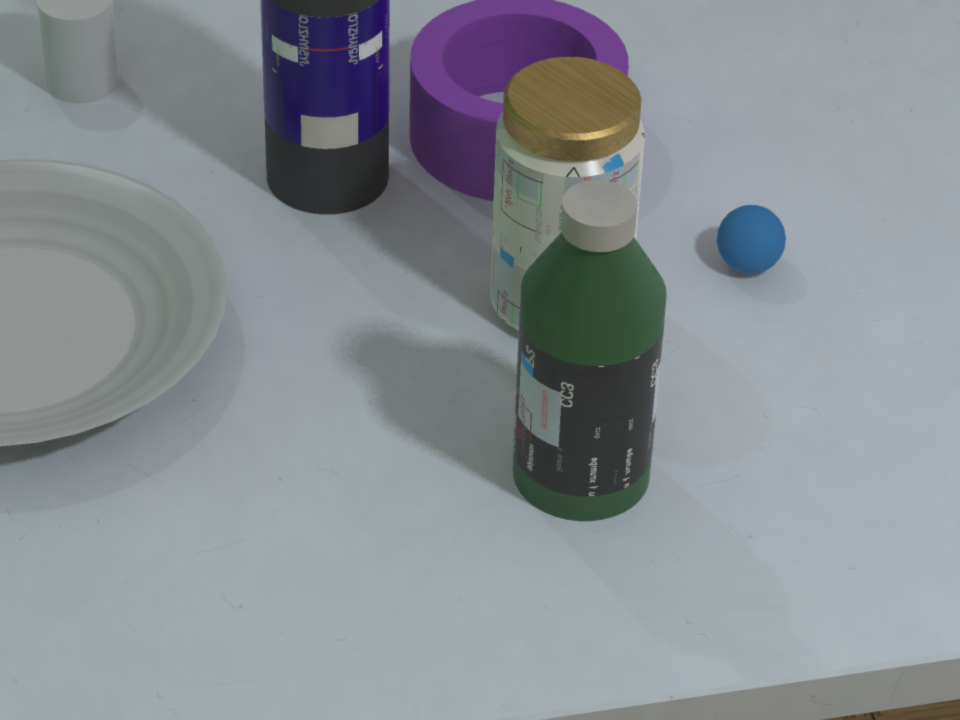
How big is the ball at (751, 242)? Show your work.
Actual size ≈ 3.2 cm
Edge pixels: (751, 205), (751, 273)
Size in the image = 273 - 205 = 68 px
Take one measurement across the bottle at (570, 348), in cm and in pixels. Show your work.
Actual size ≈ 5.9 cm
Edge pixels: (518, 345), (660, 355)
Size in the image = √((660 - 518)² + (355 - 345)²) = 142 px
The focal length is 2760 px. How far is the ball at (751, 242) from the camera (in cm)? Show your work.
Distance = focal length × actual size / size in the image = 2760 × 3.2 / 68 = 129.9 cm
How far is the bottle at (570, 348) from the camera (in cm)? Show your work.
Distance = focal length × actual size / size in the image = 2760 × 5.9 / 142 = 114.7 cm
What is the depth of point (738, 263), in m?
1.29
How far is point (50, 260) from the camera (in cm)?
129.5
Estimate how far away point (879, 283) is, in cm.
130.4
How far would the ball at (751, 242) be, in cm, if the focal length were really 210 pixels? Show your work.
Distance = focal length × actual size / size in the image = 210 × 3.2 / 68 = 9.9 cm
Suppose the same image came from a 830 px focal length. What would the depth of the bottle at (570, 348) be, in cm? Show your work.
Distance = focal length × actual size / size in the image = 830 × 5.9 / 142 = 34.5 cm
